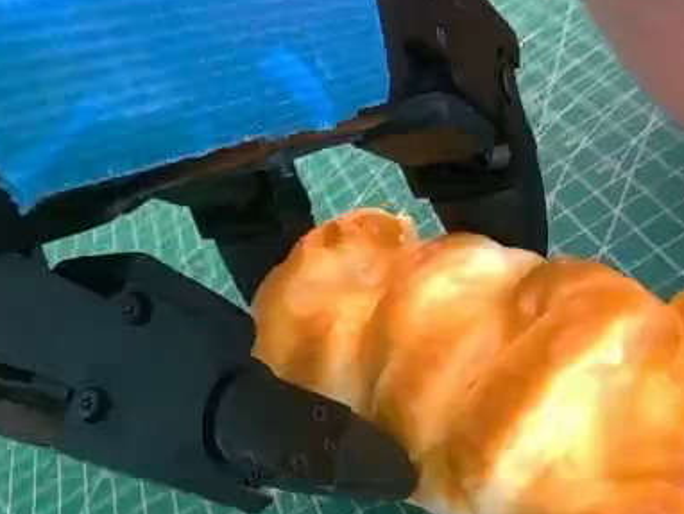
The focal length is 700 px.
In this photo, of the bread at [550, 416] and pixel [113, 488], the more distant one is pixel [113, 488].
